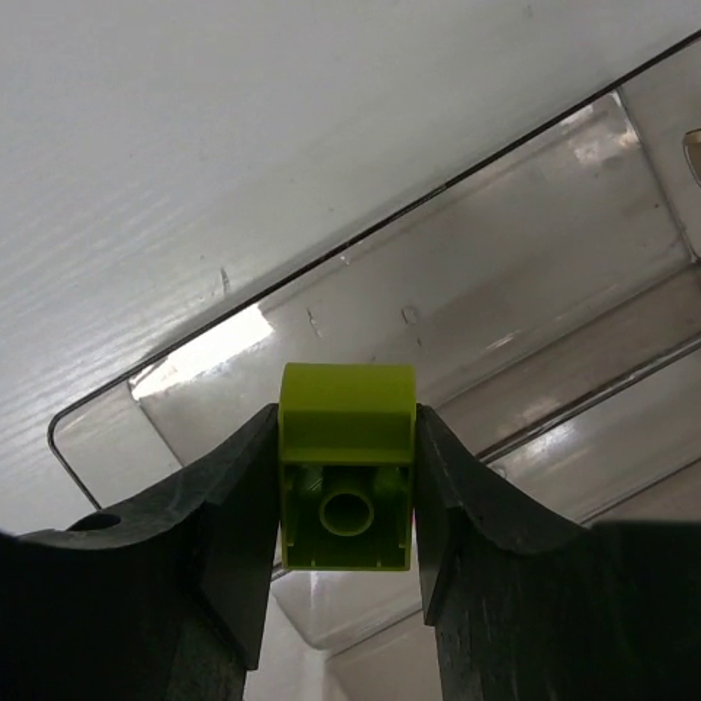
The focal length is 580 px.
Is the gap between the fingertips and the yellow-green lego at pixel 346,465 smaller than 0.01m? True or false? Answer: False.
